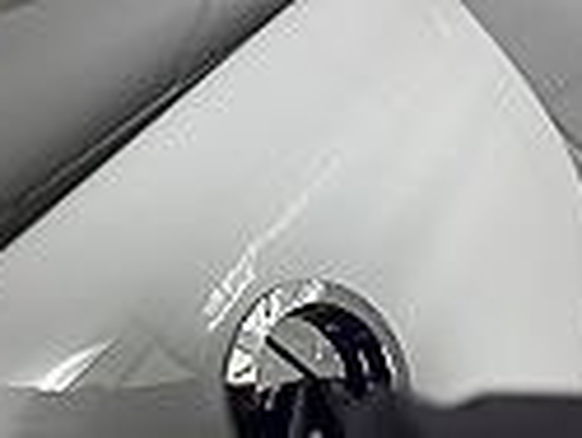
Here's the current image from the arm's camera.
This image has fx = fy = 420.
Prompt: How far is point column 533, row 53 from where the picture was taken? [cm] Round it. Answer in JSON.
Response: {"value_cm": 29}

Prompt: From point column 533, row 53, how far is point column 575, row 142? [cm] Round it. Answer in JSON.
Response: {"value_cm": 7}

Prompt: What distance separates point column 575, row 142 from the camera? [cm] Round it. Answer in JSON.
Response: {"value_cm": 31}

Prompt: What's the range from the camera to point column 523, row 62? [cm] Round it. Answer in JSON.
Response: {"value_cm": 30}

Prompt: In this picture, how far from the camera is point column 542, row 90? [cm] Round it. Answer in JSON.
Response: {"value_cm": 30}

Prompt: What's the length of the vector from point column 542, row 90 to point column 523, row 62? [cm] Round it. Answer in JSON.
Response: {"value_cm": 2}

